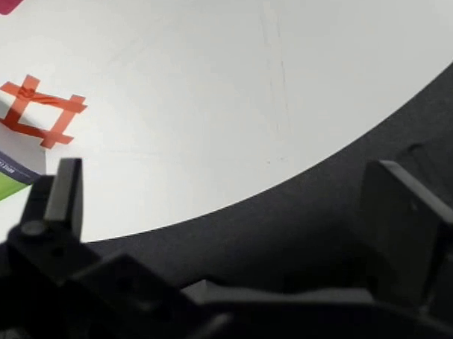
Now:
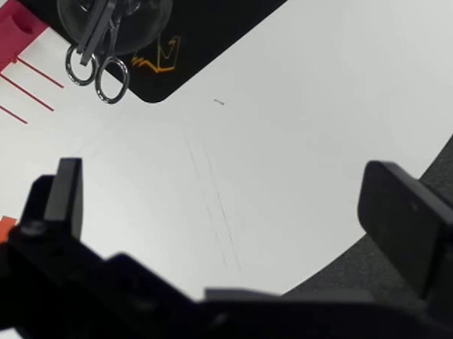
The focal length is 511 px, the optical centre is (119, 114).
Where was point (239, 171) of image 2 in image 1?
[307, 40]
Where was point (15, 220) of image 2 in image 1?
[84, 99]
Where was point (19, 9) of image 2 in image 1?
out of view
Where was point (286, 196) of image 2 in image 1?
[349, 63]
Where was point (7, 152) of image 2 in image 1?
[82, 29]
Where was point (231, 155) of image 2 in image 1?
[303, 23]
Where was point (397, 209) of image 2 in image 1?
on the gripper
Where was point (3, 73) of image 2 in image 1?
out of view
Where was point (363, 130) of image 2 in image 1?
out of view
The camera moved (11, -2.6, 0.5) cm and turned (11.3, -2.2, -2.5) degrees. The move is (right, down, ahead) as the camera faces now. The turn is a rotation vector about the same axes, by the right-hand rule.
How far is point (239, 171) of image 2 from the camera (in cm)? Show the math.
Same point in image 1: (307, 40)
Lens distortion: small
Corrected for the turn = (307, 40) rotated by (-11.3, 2.2, 2.5) degrees = (329, 150)
Disparity in x = 329 − 239 = 90 px
Pixels from centre = 329 − 119 = 210 px
Depth = (focal length × move right − pixels from centre × move ahead) / disparity = (511 × 11 − 210 × 0.5) / 90 = (5621 − 105) / 90 = 5516 / 90 = 61.3 cm
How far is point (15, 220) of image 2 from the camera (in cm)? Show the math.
Same point in image 1: (84, 99)
Lens distortion: small
Corrected for the turn = (84, 99) rotated by (-11.3, 2.2, 2.5) degrees = (102, 199)
Disparity in x = 102 − 15 = 87 px
Pixels from centre = 102 − 119 = -17 px
Depth = (focal length × move right − pixels from centre × move ahead) / disparity = (511 × 11 − (-17) × 0.5) / 87 = (5621 − (-8.5)) / 87 = 5629.5 / 87 = 64.7 cm
